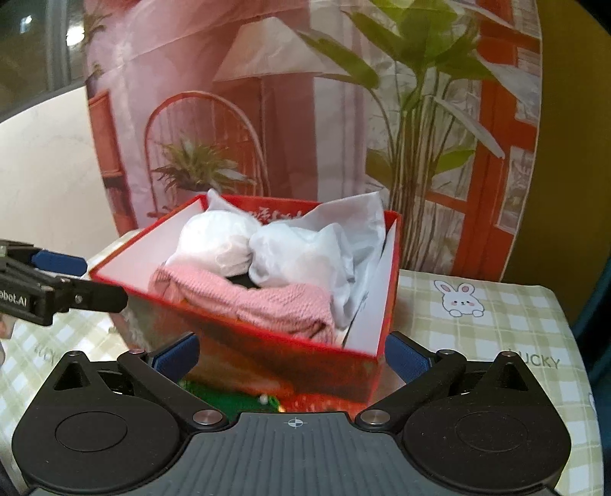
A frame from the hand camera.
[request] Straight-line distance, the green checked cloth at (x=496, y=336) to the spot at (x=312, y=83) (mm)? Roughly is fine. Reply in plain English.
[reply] About 489 mm, straight-line.
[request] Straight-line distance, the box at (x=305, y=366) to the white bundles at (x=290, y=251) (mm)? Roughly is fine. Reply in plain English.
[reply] About 135 mm, straight-line.
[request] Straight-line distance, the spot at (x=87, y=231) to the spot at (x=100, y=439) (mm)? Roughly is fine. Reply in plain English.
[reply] About 1268 mm, straight-line.
